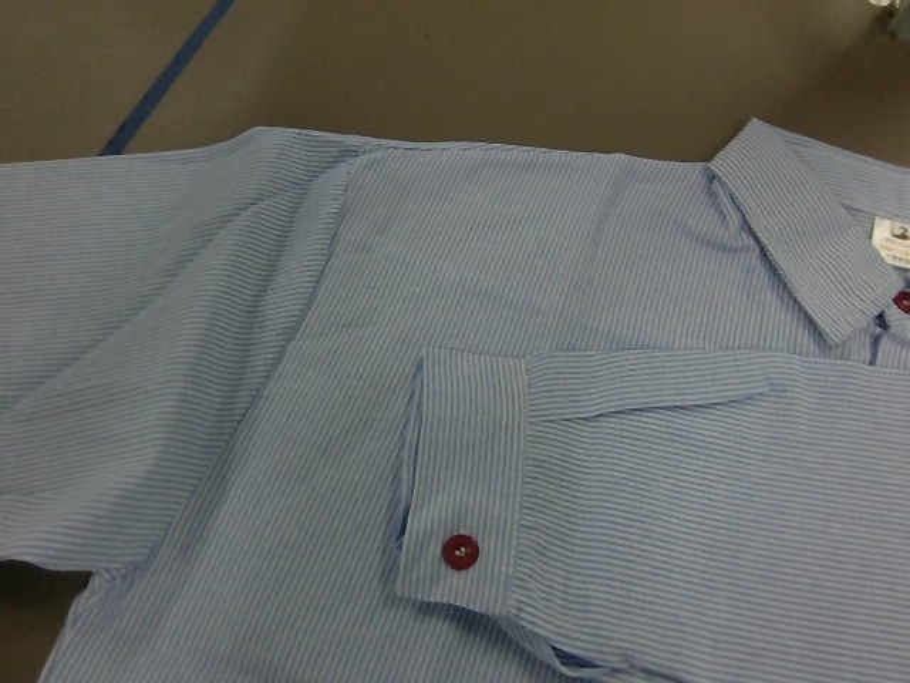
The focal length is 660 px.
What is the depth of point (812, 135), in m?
0.334
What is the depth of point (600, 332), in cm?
28.8
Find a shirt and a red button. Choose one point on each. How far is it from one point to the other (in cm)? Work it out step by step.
Shirt: pixel (364, 409), depth ≈ 27.0 cm
Red button: pixel (459, 551), depth ≈ 24.6 cm
Gap across the image ≈ 6.4 cm
Depth gap = 27.0 − 24.6 = 2.4 cm
Distance = √(gap across the image² + depth gap²) = √(6.4² + 2.4²) = 6.8 cm
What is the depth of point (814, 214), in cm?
31.1
